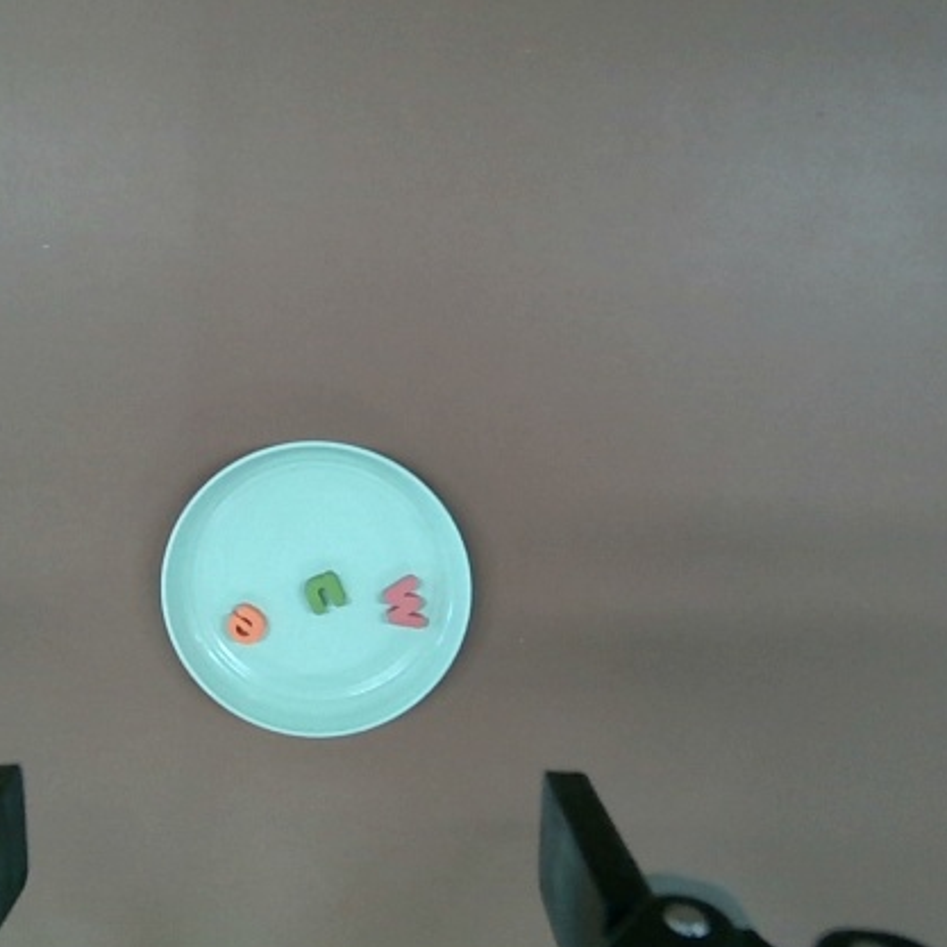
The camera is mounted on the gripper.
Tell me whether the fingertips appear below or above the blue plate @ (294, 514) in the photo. below
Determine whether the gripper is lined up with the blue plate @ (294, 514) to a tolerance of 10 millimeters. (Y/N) N
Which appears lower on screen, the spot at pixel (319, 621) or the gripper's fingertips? the gripper's fingertips
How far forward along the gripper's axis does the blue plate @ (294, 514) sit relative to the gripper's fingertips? 16.2 inches
